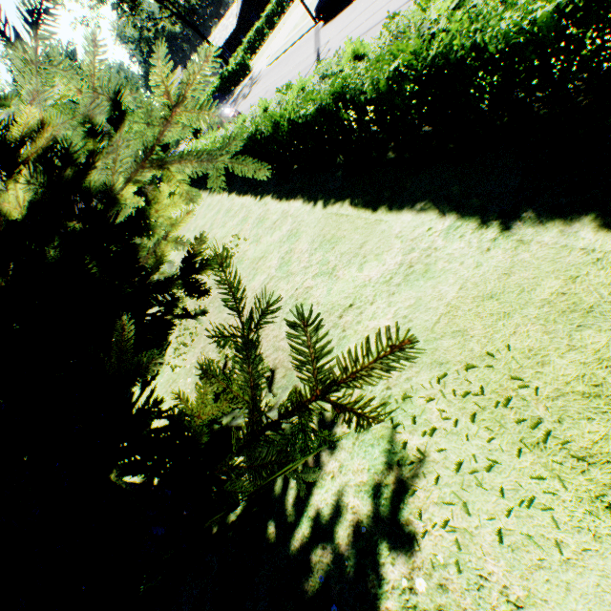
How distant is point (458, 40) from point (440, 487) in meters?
4.59

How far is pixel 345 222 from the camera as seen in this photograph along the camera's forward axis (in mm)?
6152

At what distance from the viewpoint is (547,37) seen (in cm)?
279

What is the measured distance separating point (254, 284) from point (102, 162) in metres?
4.72

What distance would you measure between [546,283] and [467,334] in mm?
882

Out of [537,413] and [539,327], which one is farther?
[539,327]

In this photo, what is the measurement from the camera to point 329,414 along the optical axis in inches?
160

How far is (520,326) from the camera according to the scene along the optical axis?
300cm

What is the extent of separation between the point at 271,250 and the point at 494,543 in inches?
271

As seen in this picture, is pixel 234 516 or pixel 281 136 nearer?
pixel 234 516

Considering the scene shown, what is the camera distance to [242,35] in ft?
182

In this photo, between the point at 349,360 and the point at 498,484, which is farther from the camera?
the point at 498,484

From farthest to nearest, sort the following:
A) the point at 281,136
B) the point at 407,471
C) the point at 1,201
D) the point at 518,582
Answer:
1. the point at 281,136
2. the point at 407,471
3. the point at 1,201
4. the point at 518,582

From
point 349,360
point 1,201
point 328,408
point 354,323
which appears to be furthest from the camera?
point 354,323

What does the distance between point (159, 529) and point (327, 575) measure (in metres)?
2.83

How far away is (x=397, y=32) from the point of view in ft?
15.0

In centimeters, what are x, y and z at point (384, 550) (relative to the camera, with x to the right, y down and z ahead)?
(74, 230, 287)

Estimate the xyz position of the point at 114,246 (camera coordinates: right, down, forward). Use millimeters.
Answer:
(-2071, -635, 3305)

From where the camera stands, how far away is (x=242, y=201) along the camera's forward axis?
40.0ft

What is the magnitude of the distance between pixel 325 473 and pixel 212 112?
4.35 metres

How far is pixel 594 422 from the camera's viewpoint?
2.33m

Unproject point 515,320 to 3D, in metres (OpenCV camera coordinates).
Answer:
(2.11, 0.15, 3.07)

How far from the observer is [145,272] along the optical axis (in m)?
3.44
